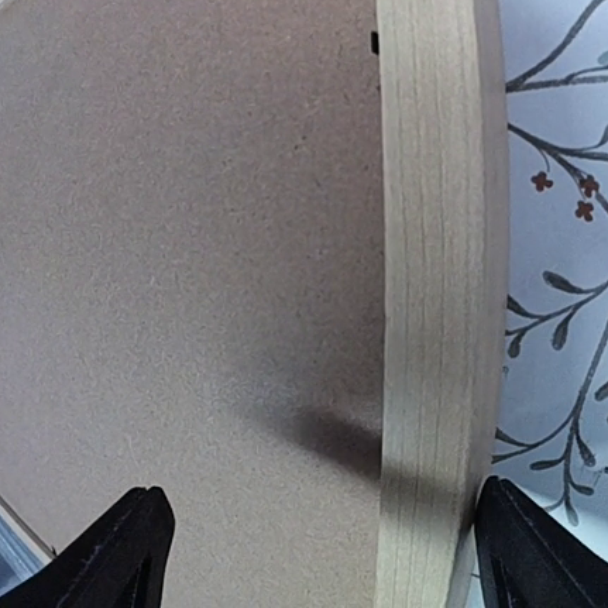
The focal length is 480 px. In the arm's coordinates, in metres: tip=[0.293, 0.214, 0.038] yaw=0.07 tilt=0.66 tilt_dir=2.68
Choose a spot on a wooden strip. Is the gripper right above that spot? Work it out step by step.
Wooden strip: at (440, 43)
Going straight down, the gripper lands at: (367, 469)
Offset right in the image: about 0.023 m
Offset up in the image: about 0.093 m
Image right, in the arm's axes = (cos(yaw), sin(yaw)) = (cos(0.07), sin(0.07)) = (0.998, 0.070)
Image up, in the arm's axes = (-sin(yaw), cos(yaw)) = (-0.070, 0.998)
Move = offset right * image right + offset up * image up = 0.023 * (0.998, 0.070) + 0.093 * (-0.070, 0.998) = (0.016, 0.094) m
Goal = tip + move = (0.293, 0.214) + (0.016, 0.094) = (0.309, 0.308) m
Distance to move = sqrt(0.016^2 + 0.094^2) = 0.095 m
Lined up (within 0.02 m)? 0.095 >= 0.02, so no
